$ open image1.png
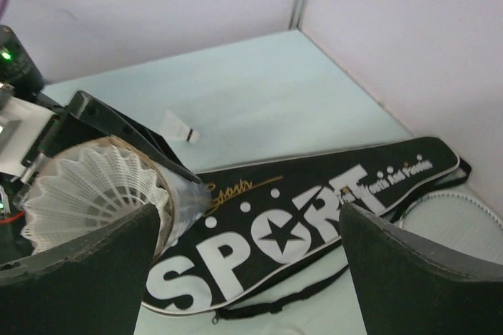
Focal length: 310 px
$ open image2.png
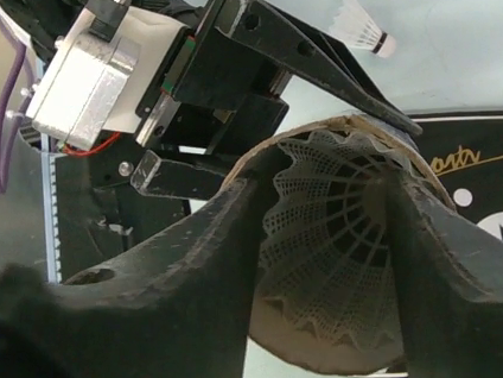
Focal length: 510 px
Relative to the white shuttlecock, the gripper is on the left.
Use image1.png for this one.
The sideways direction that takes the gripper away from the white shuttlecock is right.
